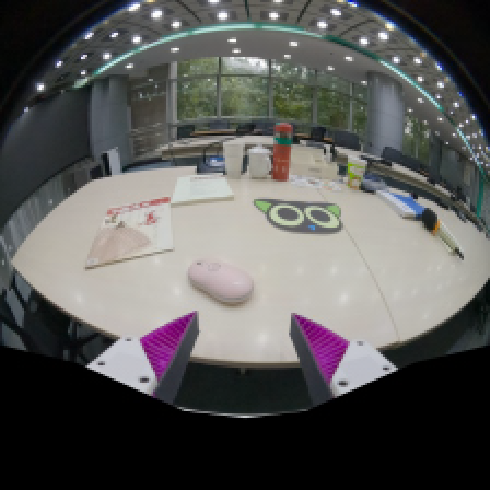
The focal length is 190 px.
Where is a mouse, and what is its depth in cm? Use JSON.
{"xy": [226, 283], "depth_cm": 25.2}
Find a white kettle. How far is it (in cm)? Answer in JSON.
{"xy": [259, 156], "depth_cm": 63.0}
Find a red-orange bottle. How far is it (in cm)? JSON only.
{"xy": [283, 132], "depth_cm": 58.0}
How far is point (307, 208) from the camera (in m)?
0.494
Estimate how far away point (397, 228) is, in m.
0.445
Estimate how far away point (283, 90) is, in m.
3.814
